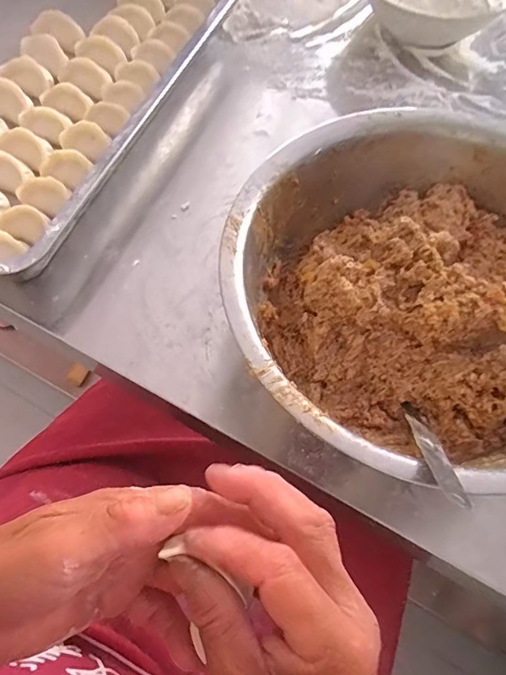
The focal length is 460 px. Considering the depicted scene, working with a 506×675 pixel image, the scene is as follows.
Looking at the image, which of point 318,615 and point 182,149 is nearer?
point 318,615

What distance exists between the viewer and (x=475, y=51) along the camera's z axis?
0.573 metres

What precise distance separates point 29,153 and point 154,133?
127 mm

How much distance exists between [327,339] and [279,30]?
407mm

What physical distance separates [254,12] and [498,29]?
0.266 m

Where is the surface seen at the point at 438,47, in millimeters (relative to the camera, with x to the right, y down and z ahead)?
(193, -300, 571)

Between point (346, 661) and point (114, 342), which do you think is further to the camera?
point (114, 342)

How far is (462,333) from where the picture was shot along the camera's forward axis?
0.334m

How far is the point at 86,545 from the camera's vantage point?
0.496ft

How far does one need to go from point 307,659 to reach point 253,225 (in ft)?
0.877

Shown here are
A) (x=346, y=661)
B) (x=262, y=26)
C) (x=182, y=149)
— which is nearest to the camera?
(x=346, y=661)

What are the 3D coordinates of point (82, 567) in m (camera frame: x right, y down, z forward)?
(-0.061, 0.083, 0.150)

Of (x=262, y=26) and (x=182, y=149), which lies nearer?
(x=182, y=149)

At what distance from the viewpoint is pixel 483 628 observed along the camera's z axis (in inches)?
25.92

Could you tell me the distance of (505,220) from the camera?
1.314ft

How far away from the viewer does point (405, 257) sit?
0.339 metres

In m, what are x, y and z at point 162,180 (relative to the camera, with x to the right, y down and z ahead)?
(-0.090, -0.147, 0.472)

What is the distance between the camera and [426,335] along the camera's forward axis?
32.5 cm

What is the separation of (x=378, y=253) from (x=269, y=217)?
0.083 meters

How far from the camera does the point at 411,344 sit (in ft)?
1.114

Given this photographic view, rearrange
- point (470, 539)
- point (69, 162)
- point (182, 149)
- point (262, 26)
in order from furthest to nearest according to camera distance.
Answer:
1. point (262, 26)
2. point (182, 149)
3. point (69, 162)
4. point (470, 539)

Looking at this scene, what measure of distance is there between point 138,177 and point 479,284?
317 mm

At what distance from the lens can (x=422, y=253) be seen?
0.340 metres
